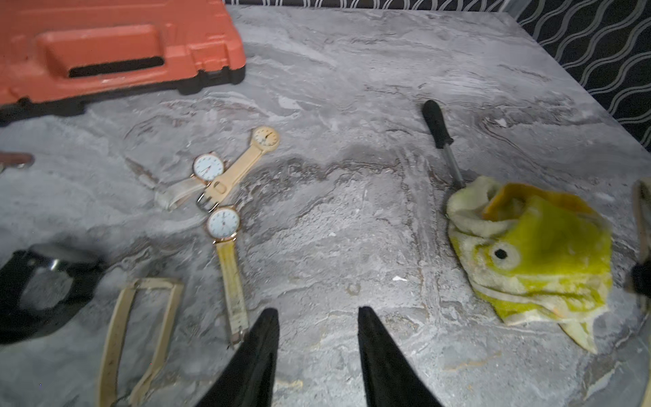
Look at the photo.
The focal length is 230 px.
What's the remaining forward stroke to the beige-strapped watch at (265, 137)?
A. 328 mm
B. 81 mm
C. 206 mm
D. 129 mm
C
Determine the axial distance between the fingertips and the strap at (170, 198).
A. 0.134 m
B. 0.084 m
A
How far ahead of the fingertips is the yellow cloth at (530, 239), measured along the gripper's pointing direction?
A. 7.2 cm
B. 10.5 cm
B
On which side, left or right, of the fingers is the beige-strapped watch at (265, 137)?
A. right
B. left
B
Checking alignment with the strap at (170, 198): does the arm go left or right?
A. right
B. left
B
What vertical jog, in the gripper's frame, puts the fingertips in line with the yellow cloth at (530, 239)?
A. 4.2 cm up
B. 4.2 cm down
B
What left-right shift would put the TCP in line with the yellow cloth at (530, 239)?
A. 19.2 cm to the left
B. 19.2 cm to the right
B
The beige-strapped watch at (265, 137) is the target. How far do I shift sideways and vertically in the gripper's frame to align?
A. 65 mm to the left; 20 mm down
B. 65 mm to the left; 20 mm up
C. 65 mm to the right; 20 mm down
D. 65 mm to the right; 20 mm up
B
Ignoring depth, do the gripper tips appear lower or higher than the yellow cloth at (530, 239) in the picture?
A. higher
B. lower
B
